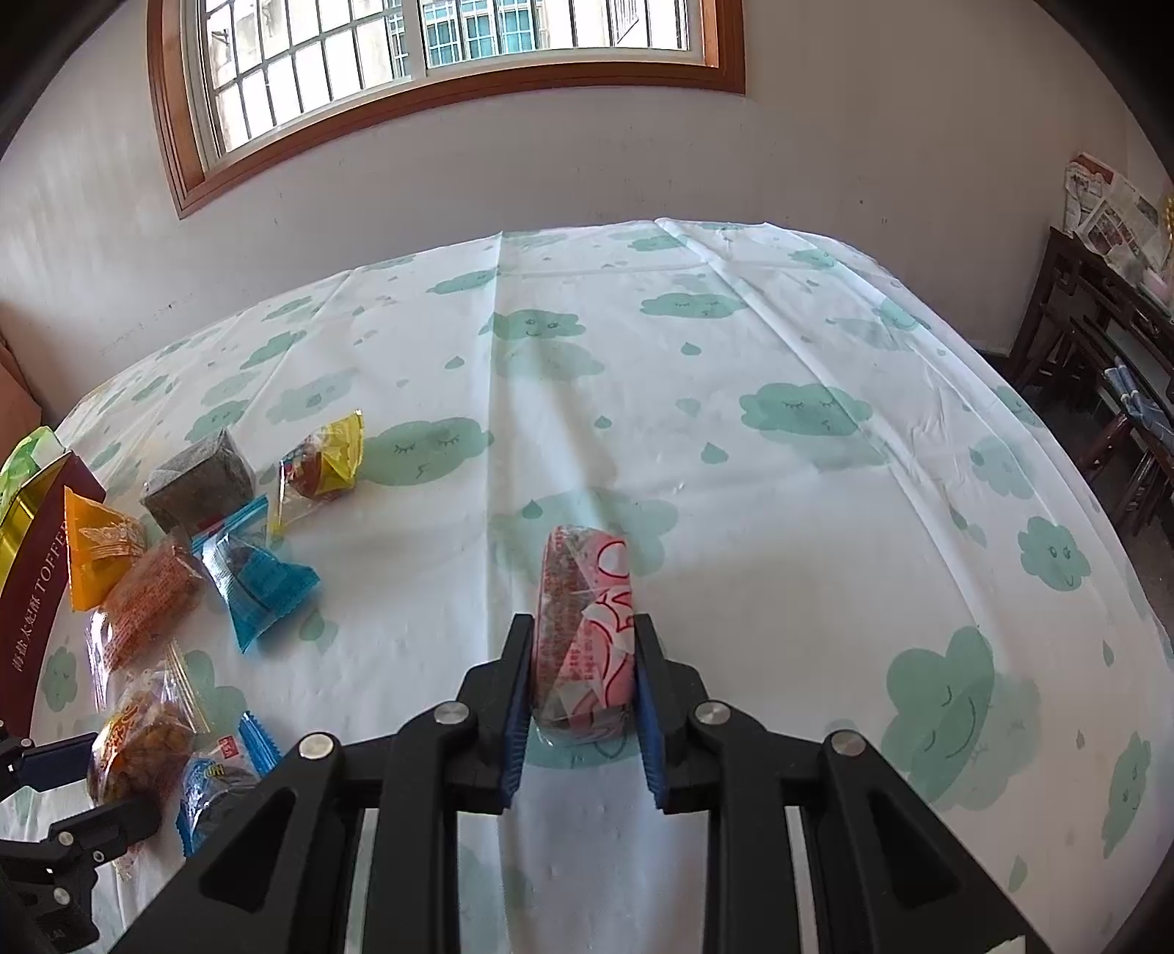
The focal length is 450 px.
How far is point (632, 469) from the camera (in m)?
0.176
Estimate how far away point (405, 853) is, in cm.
4.4
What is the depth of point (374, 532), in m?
0.164
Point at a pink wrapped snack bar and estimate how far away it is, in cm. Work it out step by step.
Location: (584, 624)
Opposite edges: (534, 634), (634, 634)
Size in the image = 634 − 534 = 100 px
Actual size ≈ 2.3 cm
Distance = focal length × actual size / size in the image = 450 × 2.3 / 100 = 10.3 cm
